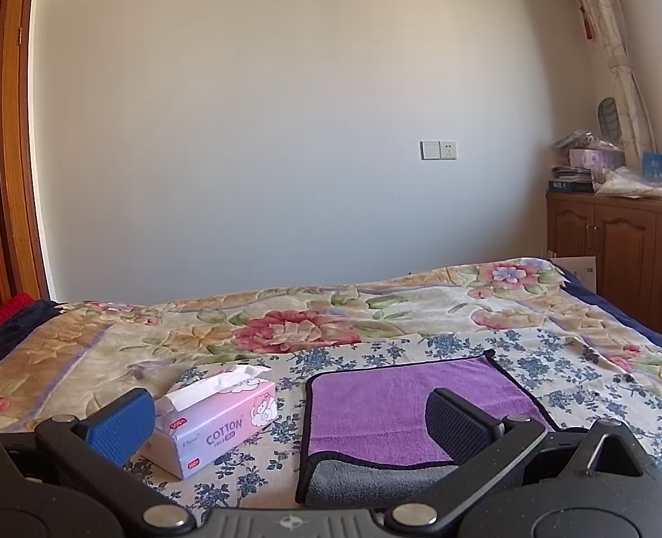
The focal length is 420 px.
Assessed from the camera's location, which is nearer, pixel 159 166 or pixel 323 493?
pixel 323 493

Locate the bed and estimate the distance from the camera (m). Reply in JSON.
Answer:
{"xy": [4, 357], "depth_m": 0.606}

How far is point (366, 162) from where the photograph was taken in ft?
5.873

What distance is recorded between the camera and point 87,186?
1679mm

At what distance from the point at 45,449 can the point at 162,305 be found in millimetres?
1079

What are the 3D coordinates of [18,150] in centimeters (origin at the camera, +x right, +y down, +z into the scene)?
(-139.9, -57.0, 148.2)

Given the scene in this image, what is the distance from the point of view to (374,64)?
1.711 metres

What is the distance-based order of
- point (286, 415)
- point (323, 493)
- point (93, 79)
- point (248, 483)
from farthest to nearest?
point (93, 79) → point (286, 415) → point (248, 483) → point (323, 493)

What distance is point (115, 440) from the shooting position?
0.333ft

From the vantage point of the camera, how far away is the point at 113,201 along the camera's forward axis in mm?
1707

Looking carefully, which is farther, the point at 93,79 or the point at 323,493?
the point at 93,79

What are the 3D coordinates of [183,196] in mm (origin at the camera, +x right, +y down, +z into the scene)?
(-634, -321, 1742)

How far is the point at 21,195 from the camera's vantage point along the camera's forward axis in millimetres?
1511

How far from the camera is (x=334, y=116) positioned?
5.715ft

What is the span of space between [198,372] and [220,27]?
159.6 centimetres

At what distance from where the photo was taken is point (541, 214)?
1.894m

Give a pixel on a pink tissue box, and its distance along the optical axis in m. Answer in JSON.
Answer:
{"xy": [220, 423], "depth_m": 0.400}

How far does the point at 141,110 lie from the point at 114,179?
332 millimetres

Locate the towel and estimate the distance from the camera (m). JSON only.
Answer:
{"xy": [402, 411], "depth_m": 0.478}

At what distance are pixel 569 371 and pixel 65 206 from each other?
6.592 ft
